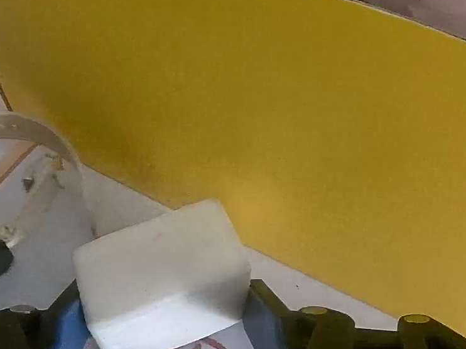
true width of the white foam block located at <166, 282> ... 5 cm
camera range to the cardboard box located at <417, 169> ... 10 cm
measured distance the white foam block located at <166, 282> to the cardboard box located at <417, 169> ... 7 cm
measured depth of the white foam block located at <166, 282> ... 12 cm
